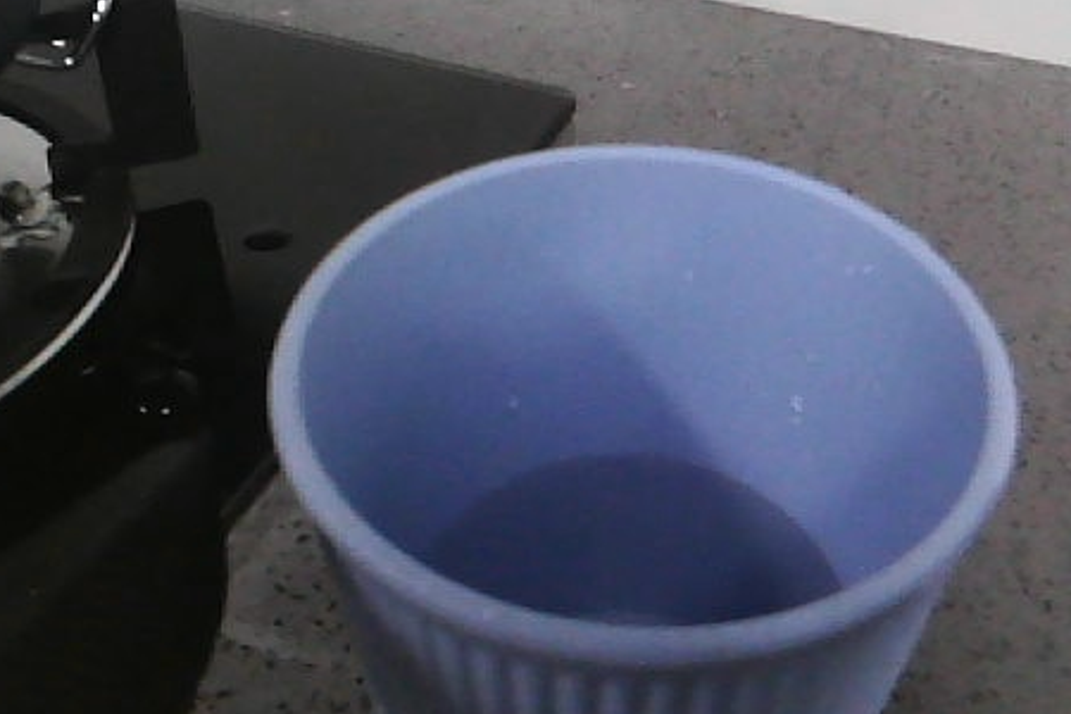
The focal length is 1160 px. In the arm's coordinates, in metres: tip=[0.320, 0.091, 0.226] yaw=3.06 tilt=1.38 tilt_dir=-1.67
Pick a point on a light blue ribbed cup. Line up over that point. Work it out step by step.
Light blue ribbed cup: at (646, 424)
Where the gripper would land: below the picture
Error right in the picture ≈ 0.000 m
Error up in the picture ≈ 0.051 m
Picture right, in the arm's axes = (cos(yaw), sin(yaw)) = (cos(3.06), sin(3.06)) = (-0.997, 0.082)
Picture up, in the arm's axes = (-sin(yaw), cos(yaw)) = (-0.082, -0.997)
Move = error right × picture right + error up × picture up = 0.000 × (-0.997, 0.082) + 0.051 × (-0.082, -0.997) = (-0.004, -0.051) m
New position = tip + move = (0.320, 0.091) + (-0.004, -0.051) = (0.316, 0.040) m
Distance to move = √((-0.004)² + (-0.051)²) = 0.051 m
Lined up already (within 0.02 m)? 0.051 ≥ 0.02, so no
